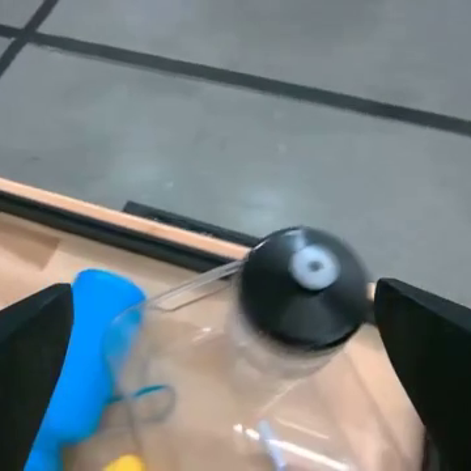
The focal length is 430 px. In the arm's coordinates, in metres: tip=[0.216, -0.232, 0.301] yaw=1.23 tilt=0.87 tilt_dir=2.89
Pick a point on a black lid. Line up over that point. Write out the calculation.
Black lid: pixel (304, 278)
Where the gripper would land: (244, 421)
Gap right in the image ≈ 0.039 m
Gap up in the image ≈ 0.061 m
Image right, in the arm's axes = (cos(yaw), sin(yaw)) = (cos(1.23), sin(1.23)) = (0.334, 0.942)
Image up, in the arm's axes = (-sin(yaw), cos(yaw)) = (-0.942, 0.334)
Move = gap right × image right + gap up × image up = 0.039 × (0.334, 0.942) + 0.061 × (-0.942, 0.334) = (-0.044, 0.057) m
Goal = tip + move = (0.216, -0.232) + (-0.044, 0.057) = (0.172, -0.175) m
Distance to move = √((-0.044)² + 0.057²) = 0.072 m
Lined up before the move (within 0.02 m)? 0.072 ≥ 0.02, so no
